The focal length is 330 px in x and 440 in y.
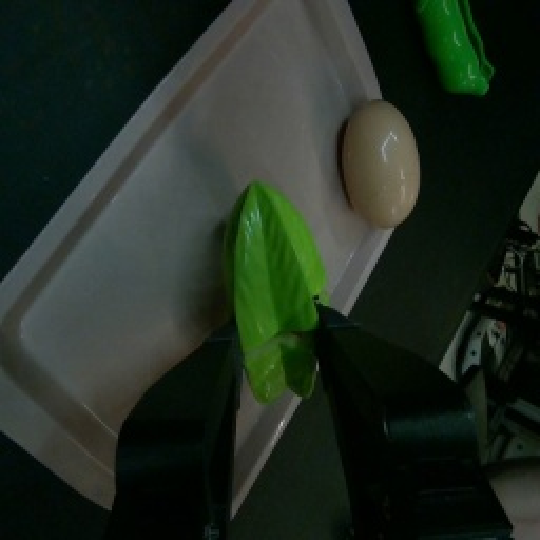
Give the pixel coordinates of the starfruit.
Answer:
(271, 285)

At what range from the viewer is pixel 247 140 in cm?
16.1

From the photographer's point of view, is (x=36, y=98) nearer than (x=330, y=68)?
Yes

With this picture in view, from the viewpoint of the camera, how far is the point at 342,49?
0.186 m

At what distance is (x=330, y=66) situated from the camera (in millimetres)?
187

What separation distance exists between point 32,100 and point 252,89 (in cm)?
8.9

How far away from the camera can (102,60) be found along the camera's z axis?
13.0 centimetres

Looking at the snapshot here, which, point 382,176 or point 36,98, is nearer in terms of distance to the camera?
point 36,98

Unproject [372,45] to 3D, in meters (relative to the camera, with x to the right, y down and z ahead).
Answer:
(0.064, -0.108, 0.208)

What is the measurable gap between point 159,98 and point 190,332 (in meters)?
0.081

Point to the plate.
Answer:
(127,235)

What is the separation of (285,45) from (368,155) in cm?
6.2

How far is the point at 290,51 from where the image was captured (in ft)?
0.555

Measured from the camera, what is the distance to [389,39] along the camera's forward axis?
0.216 m

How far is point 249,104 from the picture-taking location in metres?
0.159

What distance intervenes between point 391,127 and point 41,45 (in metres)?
0.164

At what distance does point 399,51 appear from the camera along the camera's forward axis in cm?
22.3

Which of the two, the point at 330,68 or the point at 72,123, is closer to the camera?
the point at 72,123

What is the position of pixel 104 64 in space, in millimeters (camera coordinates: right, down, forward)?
(-67, -63, 131)
